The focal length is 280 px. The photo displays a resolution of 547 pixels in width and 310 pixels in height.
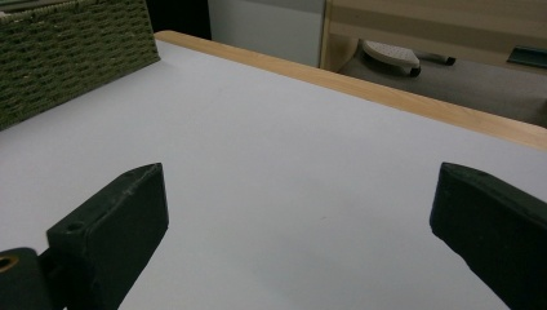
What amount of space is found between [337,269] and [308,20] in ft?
4.75

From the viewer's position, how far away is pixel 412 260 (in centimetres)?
22.6

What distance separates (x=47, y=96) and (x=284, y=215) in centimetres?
37.3

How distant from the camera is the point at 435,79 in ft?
5.58

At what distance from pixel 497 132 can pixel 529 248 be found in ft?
1.32

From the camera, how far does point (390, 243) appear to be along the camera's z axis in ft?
0.78

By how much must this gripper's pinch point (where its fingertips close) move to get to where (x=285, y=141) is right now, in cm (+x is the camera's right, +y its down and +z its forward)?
(0.6, -2.3, 22.8)

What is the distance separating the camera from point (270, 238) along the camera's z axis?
0.799 feet

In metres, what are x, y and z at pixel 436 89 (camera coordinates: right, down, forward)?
(0.943, -0.374, 1.608)

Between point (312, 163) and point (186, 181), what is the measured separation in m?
0.14

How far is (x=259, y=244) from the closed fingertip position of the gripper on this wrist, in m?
0.15

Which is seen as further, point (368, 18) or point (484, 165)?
point (368, 18)

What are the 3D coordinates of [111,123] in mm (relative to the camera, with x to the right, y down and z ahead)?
(-216, -42, 373)

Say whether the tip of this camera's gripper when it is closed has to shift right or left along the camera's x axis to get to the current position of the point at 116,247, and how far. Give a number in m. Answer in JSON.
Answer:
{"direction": "left", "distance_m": 0.047}

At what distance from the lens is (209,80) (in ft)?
1.50

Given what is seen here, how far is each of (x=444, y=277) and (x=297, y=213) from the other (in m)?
0.13

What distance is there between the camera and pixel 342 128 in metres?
0.36

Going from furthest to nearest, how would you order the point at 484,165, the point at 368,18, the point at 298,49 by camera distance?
the point at 298,49
the point at 368,18
the point at 484,165

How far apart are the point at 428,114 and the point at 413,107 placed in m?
0.02

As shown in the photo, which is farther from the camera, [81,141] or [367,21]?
[367,21]

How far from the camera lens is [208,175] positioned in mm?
301

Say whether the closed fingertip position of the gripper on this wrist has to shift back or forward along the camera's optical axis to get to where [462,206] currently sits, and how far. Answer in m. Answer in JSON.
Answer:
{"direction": "back", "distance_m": 0.031}

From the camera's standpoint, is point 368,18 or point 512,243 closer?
point 512,243

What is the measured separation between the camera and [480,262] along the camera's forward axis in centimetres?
7.7

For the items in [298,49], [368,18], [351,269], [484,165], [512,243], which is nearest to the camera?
[512,243]

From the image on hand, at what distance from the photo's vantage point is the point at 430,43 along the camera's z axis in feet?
4.04

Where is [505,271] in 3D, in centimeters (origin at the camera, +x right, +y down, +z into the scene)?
(5.9, 3.0, 7.0)
